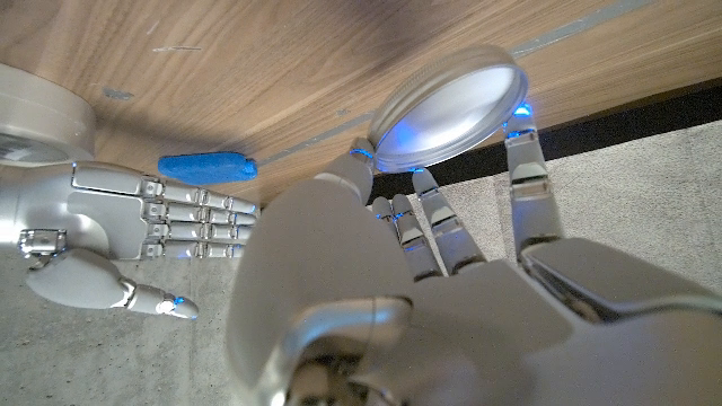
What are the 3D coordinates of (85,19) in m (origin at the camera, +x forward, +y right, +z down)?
(0.175, -0.194, -0.126)

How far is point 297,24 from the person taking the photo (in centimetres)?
19.1

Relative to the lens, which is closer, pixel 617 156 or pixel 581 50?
pixel 581 50

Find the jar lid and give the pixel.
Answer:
(451, 105)

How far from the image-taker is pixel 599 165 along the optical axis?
35.9cm

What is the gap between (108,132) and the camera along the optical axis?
31.7 centimetres

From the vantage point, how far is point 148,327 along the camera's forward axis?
636 mm

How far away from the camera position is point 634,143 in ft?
1.12

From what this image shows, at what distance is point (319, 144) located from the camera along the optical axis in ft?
1.34

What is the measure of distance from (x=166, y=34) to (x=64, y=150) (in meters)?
0.17

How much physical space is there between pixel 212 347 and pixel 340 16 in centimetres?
87.0

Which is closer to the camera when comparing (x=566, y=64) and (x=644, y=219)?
(x=566, y=64)

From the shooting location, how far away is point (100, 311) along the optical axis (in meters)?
0.57

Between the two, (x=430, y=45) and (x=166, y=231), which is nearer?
(x=430, y=45)

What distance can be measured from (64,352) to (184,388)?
0.27 m

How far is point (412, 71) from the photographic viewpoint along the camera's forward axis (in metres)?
0.26

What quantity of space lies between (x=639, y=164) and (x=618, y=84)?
10.5 cm

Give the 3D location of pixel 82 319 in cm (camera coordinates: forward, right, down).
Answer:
(54.6, -61.0, 20.9)
